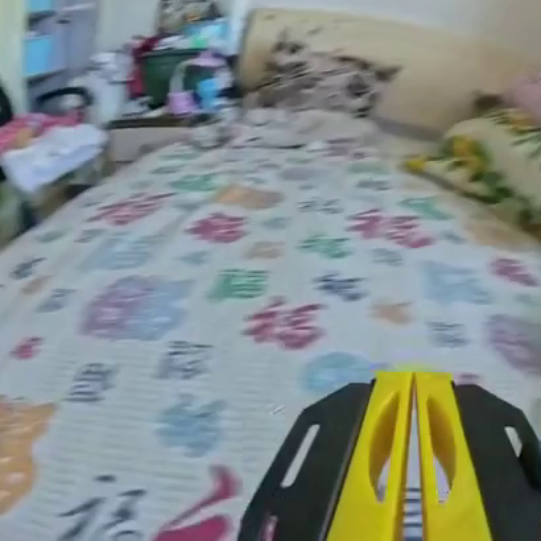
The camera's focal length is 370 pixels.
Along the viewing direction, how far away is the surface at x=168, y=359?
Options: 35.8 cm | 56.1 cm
56.1 cm
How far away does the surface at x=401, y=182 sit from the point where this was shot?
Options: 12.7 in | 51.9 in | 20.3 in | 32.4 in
51.9 in
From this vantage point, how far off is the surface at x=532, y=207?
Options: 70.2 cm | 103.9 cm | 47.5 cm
103.9 cm
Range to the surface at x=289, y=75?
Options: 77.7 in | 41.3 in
77.7 in
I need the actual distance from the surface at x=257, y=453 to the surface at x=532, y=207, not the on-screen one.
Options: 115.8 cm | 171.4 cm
115.8 cm
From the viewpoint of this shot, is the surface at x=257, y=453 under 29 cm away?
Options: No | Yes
No
